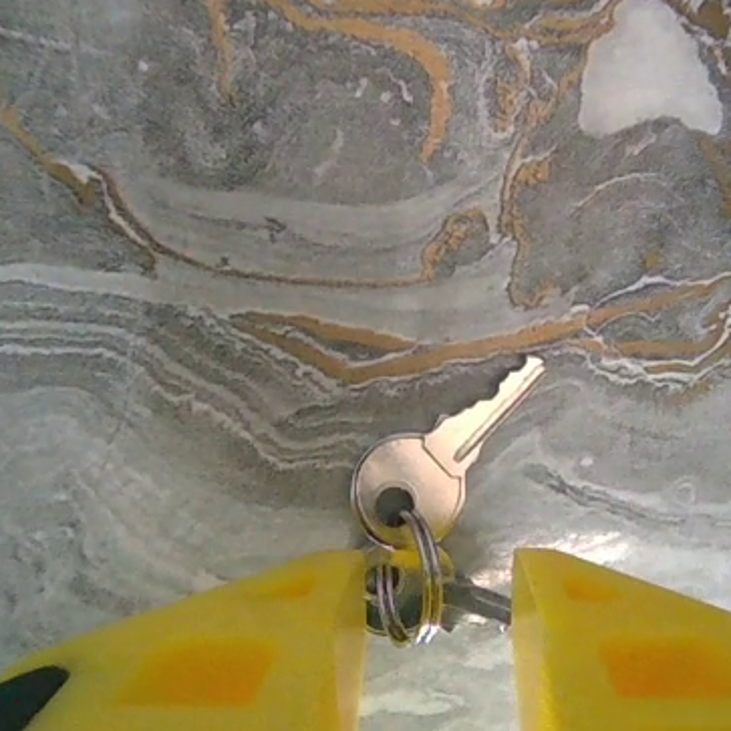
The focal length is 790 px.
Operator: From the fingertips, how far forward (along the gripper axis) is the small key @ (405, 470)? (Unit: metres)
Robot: 0.011
